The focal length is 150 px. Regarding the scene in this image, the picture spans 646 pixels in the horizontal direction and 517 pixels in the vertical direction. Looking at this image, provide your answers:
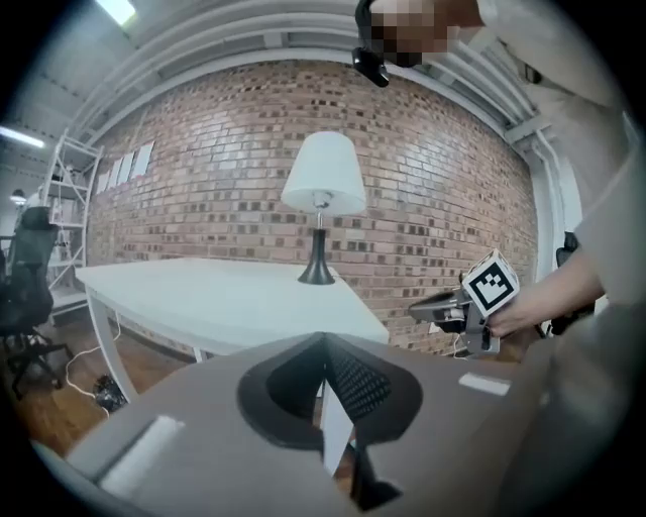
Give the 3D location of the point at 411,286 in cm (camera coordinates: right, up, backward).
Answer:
(52.4, -17.1, -81.8)

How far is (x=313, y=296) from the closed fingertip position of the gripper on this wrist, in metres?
0.16

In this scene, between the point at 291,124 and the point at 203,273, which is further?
the point at 291,124

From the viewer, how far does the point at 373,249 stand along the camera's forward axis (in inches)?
31.07

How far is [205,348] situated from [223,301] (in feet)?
0.25

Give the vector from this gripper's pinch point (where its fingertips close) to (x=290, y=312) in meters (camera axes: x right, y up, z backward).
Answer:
(-0.051, -0.020, -0.083)

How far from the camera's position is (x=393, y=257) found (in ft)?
2.62

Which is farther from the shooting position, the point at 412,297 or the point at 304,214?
the point at 412,297

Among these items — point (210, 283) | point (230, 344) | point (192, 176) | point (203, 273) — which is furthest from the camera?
point (192, 176)

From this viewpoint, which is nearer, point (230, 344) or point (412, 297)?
point (230, 344)

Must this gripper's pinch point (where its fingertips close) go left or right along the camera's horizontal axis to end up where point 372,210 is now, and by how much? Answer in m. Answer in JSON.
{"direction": "right", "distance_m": 0.263}

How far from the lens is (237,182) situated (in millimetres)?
718

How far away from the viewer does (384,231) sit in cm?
78.8

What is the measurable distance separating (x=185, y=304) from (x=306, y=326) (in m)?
0.18

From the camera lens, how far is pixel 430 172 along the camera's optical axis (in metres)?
0.79

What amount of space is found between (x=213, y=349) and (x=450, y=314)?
1.217 feet

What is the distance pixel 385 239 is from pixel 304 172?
628 millimetres

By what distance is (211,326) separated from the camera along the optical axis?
5.49 inches

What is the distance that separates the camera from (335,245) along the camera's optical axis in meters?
0.77

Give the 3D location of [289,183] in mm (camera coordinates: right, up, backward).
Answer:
(-74, 164, -313)

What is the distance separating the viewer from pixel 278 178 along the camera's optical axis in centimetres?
73.3

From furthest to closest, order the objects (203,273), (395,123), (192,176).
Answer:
(395,123), (192,176), (203,273)

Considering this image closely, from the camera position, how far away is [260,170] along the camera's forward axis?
723mm

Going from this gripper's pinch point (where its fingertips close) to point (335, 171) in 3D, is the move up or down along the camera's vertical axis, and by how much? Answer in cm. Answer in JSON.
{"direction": "up", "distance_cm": 23.2}

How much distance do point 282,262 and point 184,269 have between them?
0.44 metres

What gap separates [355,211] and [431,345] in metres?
1.12

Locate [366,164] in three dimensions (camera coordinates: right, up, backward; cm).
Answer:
(24.9, 52.5, -76.0)
